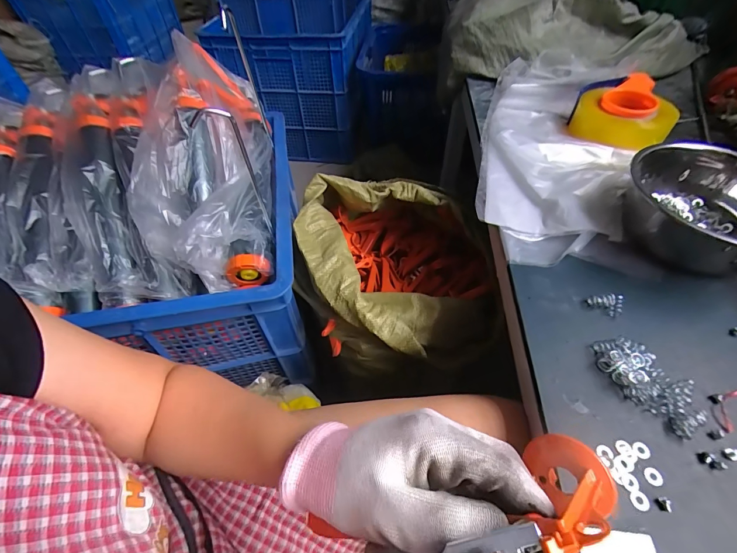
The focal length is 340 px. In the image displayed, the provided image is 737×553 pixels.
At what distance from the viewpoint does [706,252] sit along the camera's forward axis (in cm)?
37.8

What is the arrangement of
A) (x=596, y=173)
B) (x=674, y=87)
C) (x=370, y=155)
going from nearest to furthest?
(x=596, y=173)
(x=674, y=87)
(x=370, y=155)

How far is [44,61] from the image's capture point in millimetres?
1750

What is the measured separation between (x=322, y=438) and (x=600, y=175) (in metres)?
0.49

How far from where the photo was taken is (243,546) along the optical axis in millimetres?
311

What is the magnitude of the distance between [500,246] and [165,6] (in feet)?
8.26

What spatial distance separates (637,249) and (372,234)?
1.573 feet

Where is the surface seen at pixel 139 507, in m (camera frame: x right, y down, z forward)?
(-0.152, 0.153, 0.229)

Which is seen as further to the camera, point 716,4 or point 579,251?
point 716,4

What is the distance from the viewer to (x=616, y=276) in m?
0.40

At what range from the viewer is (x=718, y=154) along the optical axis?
1.310 ft

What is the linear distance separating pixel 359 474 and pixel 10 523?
16.4 cm

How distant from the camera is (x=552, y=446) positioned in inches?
7.56

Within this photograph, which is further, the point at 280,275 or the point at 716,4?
the point at 716,4

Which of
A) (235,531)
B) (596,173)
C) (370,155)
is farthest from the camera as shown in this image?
(370,155)

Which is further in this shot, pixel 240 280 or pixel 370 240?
pixel 370 240

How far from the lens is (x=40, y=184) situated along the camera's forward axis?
1.893 ft

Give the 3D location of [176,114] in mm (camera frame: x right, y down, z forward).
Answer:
(-314, -265, 564)

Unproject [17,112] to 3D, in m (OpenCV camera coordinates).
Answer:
(-0.671, -0.314, 0.660)

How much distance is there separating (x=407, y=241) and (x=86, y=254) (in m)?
0.56

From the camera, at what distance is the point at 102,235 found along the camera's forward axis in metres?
0.54

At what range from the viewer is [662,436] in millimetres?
293

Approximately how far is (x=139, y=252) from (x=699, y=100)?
1.03 m
